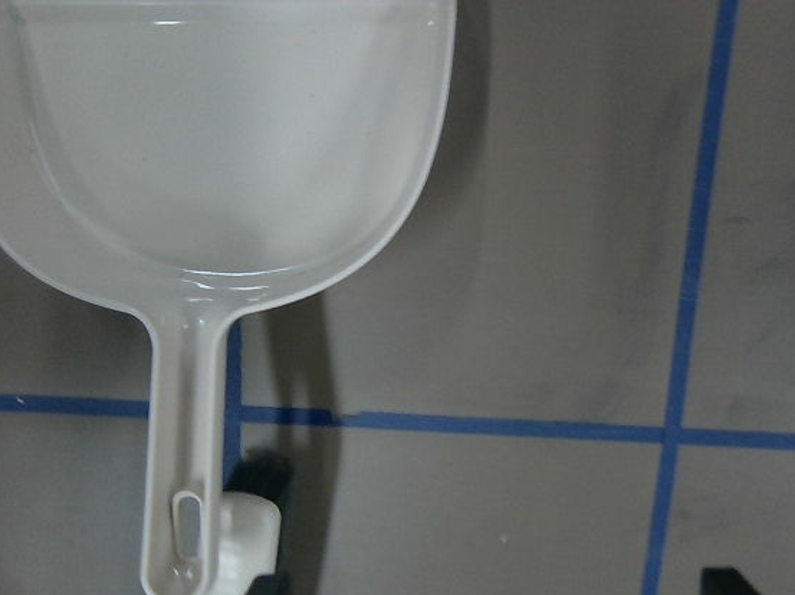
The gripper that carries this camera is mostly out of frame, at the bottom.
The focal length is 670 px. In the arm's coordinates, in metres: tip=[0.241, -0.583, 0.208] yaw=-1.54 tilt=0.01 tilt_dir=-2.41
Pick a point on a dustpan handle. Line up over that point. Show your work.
Dustpan handle: at (180, 538)
Going straight down, the gripper lands at: (466, 409)
Gap right in the image ~ -0.130 m
Gap up in the image ~ -0.038 m
Image right, in the arm's axes = (cos(yaw), sin(yaw)) = (cos(-1.54), sin(-1.54)) = (0.031, -1.000)
Image up, in the arm's axes = (-sin(yaw), cos(yaw)) = (1.000, 0.031)
Move = gap right * image right + gap up * image up = -0.130 * (0.031, -1.000) + (-0.038) * (1.000, 0.031) = (-0.042, 0.129) m
Target = tip + move = (0.241, -0.583) + (-0.042, 0.129) = (0.199, -0.454) m
Length of the move = sqrt((-0.042)**2 + 0.129**2) = 0.136 m
Lined up to begin with (within 0.02 m)? 0.136 >= 0.02, so no
